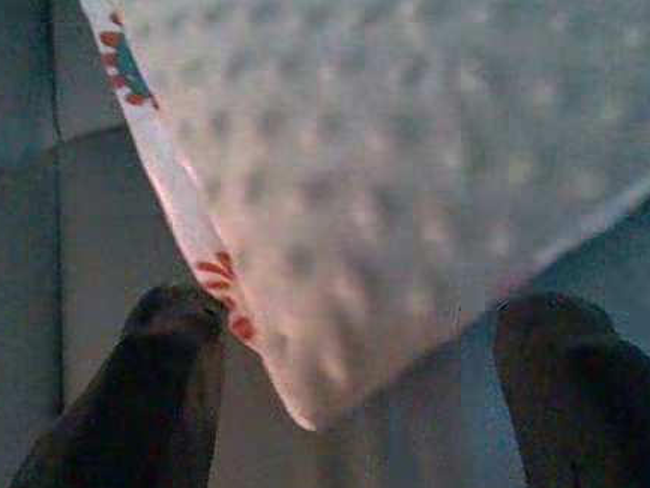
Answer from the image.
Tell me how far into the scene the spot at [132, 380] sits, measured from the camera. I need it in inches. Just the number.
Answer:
2.8
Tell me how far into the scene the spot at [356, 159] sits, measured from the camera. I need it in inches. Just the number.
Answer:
5.1
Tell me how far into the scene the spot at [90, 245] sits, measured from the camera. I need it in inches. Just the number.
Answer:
9.3
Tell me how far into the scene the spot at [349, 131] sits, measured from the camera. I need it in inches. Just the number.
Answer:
5.2
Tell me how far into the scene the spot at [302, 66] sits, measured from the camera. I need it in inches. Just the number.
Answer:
5.6
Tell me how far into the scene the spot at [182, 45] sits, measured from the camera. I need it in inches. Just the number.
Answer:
6.7
